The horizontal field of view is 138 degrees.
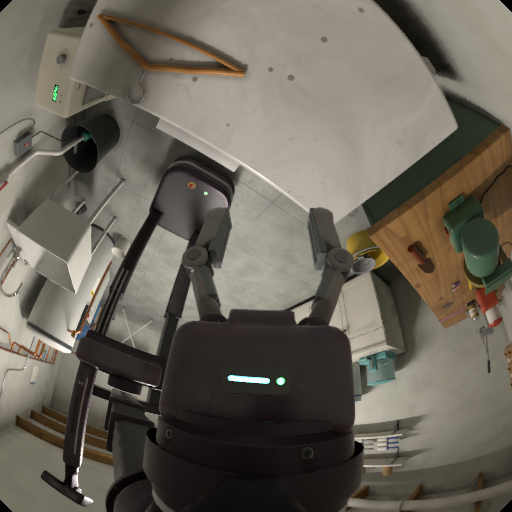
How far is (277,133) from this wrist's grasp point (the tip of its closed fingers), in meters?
0.396

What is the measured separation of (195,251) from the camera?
0.318 feet

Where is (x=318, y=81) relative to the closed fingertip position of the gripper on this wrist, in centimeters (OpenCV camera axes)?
(11.9, -33.5, 19.7)

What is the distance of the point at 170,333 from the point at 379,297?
1828 millimetres

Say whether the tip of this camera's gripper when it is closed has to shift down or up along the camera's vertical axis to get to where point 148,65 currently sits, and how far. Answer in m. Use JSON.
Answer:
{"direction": "up", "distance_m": 0.381}

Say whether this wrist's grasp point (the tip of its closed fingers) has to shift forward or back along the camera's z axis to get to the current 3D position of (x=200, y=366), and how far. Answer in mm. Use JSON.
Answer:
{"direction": "back", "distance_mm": 67}

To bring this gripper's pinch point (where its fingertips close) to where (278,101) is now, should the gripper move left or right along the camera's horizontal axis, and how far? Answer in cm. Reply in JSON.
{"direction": "right", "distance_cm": 4.0}

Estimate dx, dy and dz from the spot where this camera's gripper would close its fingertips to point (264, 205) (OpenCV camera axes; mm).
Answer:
(58, -370, 1483)

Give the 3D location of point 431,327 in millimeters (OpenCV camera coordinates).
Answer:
(1781, 726, 1559)

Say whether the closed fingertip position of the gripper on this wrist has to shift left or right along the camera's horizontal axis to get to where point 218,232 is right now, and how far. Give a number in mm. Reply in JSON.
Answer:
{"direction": "left", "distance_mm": 26}

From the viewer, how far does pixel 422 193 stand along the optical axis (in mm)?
446

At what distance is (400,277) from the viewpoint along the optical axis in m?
2.135

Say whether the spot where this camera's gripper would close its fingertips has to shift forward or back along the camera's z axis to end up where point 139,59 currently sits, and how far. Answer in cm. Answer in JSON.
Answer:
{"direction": "forward", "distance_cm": 14.2}

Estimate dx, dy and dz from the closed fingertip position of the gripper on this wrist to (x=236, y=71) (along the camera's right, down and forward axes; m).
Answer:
(-0.045, -0.342, 0.185)

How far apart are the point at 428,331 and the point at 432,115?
2.143 m

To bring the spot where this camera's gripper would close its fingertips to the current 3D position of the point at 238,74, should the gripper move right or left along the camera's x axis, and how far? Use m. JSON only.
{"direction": "left", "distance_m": 0.041}

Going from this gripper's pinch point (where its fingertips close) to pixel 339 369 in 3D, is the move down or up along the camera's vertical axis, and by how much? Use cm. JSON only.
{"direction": "down", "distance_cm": 4.8}

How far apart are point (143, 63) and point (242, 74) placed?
0.219m

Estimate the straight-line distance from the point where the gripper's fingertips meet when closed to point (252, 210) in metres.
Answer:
1.566

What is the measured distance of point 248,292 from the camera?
103.02 inches
